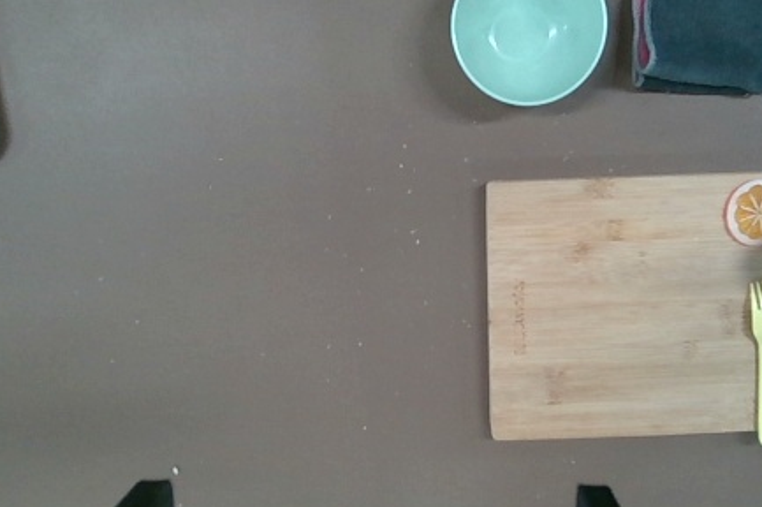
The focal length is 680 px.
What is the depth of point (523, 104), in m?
0.54
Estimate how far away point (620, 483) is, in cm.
65.3
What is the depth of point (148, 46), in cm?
57.7
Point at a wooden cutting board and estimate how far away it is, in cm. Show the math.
Pixel: (652, 303)
Endpoints: (675, 176), (683, 433)
Apparent size = sqrt((683 - 675)**2 + (433 - 176)**2) = 257 px
Physical size ~ 23.7 cm
Distance from the camera = focal length * physical size / apparent size = 680 * 23.7 / 257 = 62.7 cm
